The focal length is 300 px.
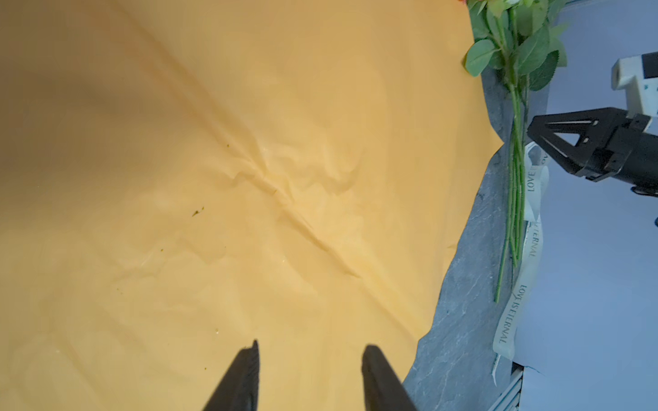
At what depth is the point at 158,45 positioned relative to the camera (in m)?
0.135

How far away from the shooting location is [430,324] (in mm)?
365

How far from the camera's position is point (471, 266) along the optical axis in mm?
436

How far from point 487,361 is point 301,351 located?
0.433 metres

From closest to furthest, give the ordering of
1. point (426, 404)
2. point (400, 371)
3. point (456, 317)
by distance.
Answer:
point (400, 371) < point (426, 404) < point (456, 317)

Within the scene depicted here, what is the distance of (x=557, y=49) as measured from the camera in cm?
43.2

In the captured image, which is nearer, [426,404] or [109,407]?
[109,407]

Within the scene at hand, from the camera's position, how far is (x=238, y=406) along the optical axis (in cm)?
7.0

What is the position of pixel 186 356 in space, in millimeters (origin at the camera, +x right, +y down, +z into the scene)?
(-80, 79, 167)

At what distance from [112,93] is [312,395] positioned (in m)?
0.234

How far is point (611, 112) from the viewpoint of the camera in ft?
1.216

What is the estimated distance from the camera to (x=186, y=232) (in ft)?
0.515

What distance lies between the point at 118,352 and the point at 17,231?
2.70 inches

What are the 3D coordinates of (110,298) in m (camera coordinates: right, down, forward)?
(-0.103, 0.041, 0.136)

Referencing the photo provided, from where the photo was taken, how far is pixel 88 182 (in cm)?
12.4

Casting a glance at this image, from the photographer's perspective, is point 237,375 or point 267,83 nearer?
point 237,375

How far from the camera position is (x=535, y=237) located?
23.48 inches

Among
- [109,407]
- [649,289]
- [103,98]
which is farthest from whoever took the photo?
[649,289]

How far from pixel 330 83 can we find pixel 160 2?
0.113 m

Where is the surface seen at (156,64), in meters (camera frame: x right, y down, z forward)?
(-0.082, -0.063, 0.135)

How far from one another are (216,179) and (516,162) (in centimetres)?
45.6

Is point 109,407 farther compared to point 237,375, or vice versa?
point 109,407

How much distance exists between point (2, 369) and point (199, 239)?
8.9cm
